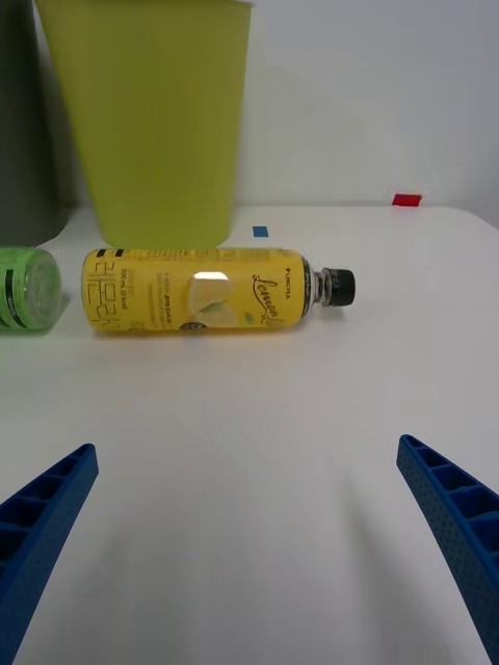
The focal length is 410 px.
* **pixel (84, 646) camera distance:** 15.6 centimetres.
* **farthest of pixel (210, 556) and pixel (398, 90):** Pixel (398, 90).
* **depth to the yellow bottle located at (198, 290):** 29.3 centimetres.
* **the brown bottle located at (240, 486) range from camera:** No brown bottle in view.
